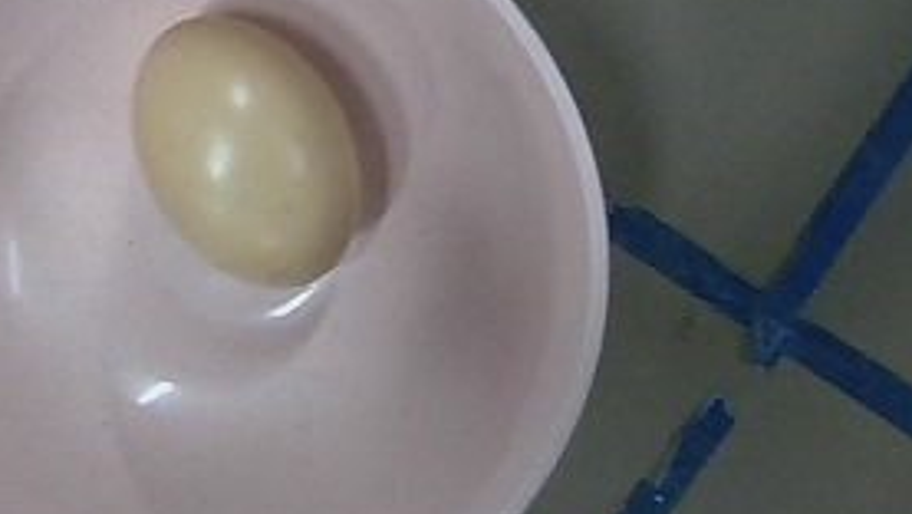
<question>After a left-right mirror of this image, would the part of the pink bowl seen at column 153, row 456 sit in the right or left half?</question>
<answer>right</answer>
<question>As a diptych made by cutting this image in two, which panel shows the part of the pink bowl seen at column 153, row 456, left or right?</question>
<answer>left</answer>
